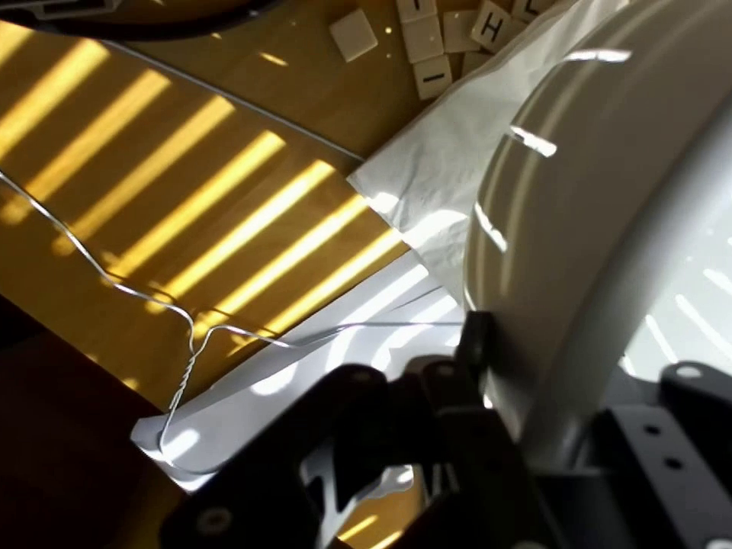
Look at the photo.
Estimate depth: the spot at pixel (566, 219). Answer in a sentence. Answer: The spot at pixel (566, 219) has a depth from the camera of 4.3 inches.
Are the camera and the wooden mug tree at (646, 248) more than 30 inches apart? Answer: This photo doesn't show any wooden mug tree.
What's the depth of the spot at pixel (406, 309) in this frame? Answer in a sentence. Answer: The scene depth at the spot at pixel (406, 309) is 13.6 inches.
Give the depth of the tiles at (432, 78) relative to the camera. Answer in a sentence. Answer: The range from the camera to the tiles at (432, 78) is 11.2 inches.
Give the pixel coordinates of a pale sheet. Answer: (248, 412)
